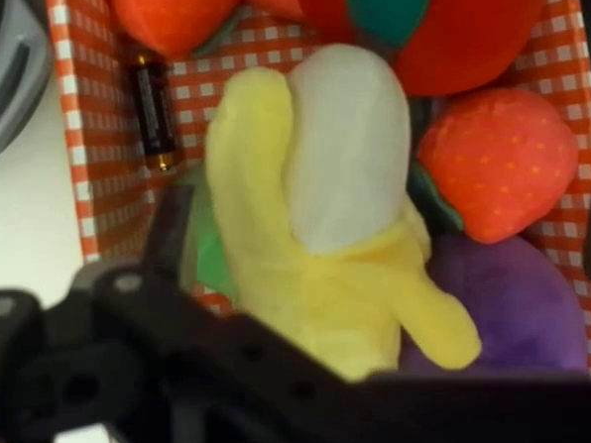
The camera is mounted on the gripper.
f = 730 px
**Question:** To blur out the strawberry plush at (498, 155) for privacy, which half of the image should I blur, right or left?
**Answer:** right

**Question:** If the arm adds an item to the left end of the row formed by the small battery at (146, 67) and the strawberry plush, which one does it go next to, the small battery at (146, 67) or the strawberry plush?
**Answer:** the small battery

**Question:** Rotate this picture by 180°. Which side is the banana plush toy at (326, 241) on relative to the small battery at (146, 67), right or left?
**Answer:** left

